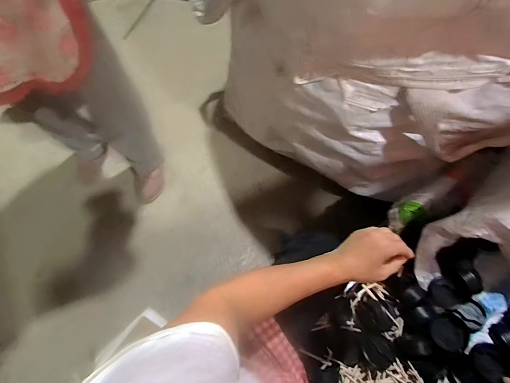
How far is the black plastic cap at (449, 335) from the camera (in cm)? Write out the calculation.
Endpoints: (429, 332), (469, 333)
True span: about 9.0 cm
Apparent span = sqrt((469 - 429)^2 + (333 - 332)^2) = 40 px
Focal length: about 290 px
Depth = focal length * true span / apparent span = 290 * 9.0 / 40 = 65.2 cm
